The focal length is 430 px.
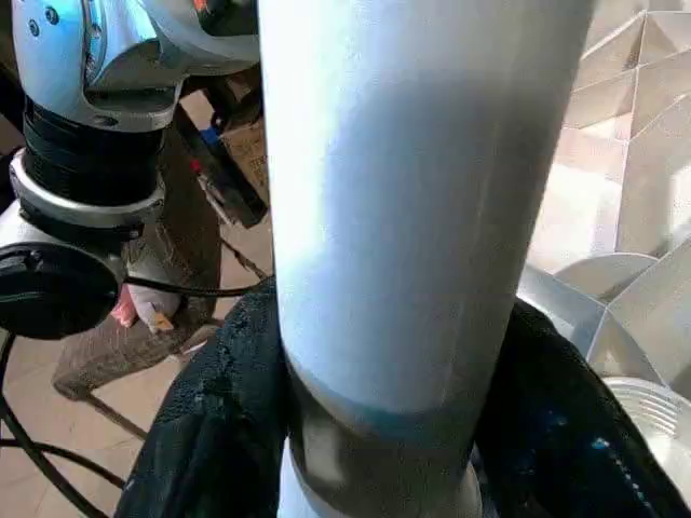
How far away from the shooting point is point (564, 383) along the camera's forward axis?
68 mm

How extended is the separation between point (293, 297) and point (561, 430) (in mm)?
46

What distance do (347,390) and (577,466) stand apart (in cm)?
3.5

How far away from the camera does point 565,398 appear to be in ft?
0.216

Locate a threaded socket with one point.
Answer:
(648, 422)

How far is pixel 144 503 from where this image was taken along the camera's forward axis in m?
0.054

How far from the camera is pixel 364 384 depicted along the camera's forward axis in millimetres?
68

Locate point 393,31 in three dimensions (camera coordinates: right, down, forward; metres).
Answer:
(0.005, -0.025, 0.044)

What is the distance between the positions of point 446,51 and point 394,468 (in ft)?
0.230

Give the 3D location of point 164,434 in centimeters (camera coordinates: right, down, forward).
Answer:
(-2.6, 2.5, 6.1)

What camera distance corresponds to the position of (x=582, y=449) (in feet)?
0.198

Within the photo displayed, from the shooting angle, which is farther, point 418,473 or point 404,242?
point 418,473

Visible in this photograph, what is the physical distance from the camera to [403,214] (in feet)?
0.176

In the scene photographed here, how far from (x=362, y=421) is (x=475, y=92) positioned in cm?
5.4

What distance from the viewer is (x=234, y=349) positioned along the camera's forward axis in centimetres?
7.4

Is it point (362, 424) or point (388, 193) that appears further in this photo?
point (362, 424)

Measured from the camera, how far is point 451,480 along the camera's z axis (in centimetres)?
8.6
